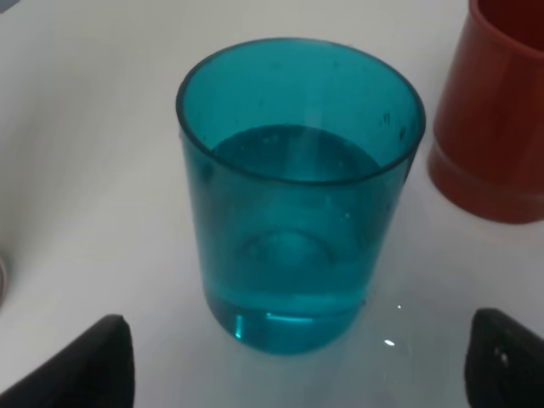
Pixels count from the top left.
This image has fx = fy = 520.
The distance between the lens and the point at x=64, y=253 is 22.3 cm.
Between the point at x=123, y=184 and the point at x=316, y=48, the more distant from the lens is the point at x=123, y=184.
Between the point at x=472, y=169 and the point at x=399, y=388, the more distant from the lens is the point at x=472, y=169.
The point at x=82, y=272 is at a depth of 21.7 cm.
